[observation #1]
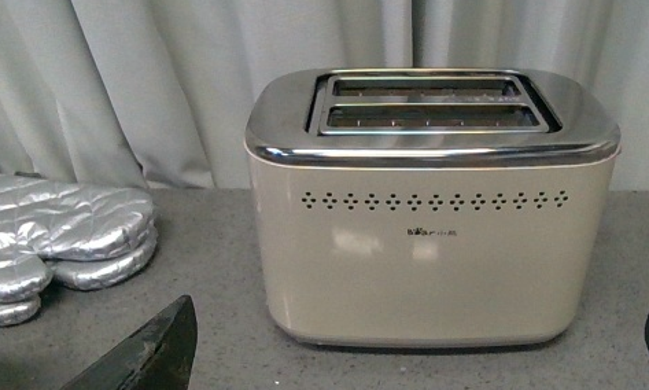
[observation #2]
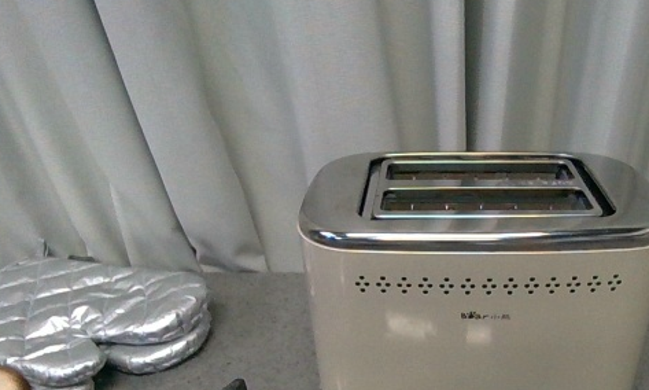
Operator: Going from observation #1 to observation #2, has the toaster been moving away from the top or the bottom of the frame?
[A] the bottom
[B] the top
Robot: B
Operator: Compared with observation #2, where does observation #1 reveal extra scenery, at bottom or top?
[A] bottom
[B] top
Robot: A
